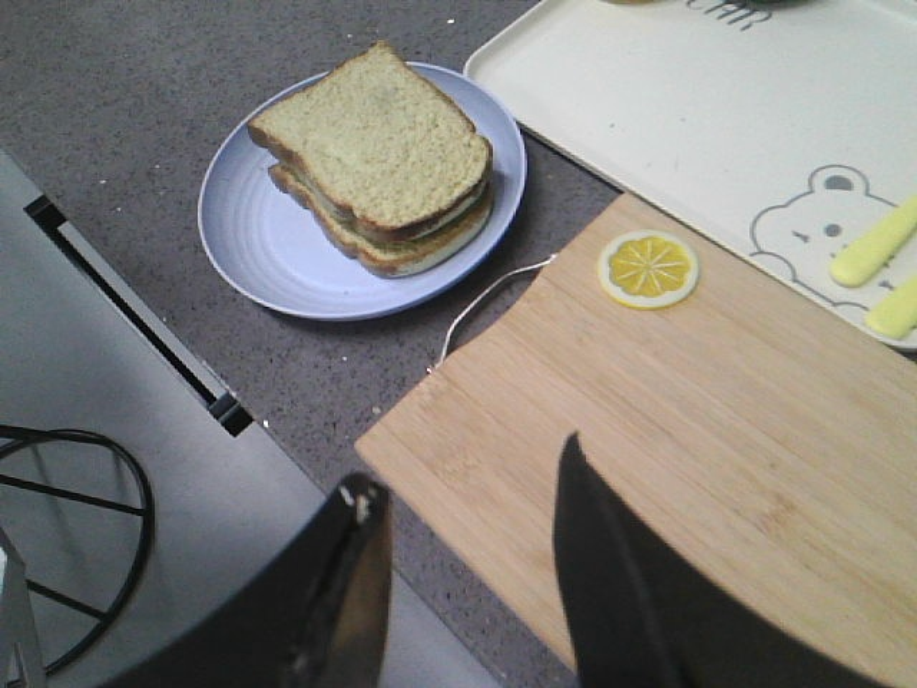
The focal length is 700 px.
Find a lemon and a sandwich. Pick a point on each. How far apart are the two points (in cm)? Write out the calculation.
Lemon: pixel (648, 268), depth ≈ 42.0 cm
Sandwich: pixel (377, 151), depth ≈ 45.0 cm
Difference across the image ≈ 18.2 cm
Depth difference = 45.0 − 42.0 = 3.0 cm
Distance = √(difference across the image² + depth difference²) = √(18.2² + 3.0²) = 18.4 cm
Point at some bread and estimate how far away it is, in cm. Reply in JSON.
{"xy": [387, 258], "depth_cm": 45.0}
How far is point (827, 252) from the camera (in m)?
0.43
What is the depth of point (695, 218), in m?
0.46
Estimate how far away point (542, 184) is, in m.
0.49
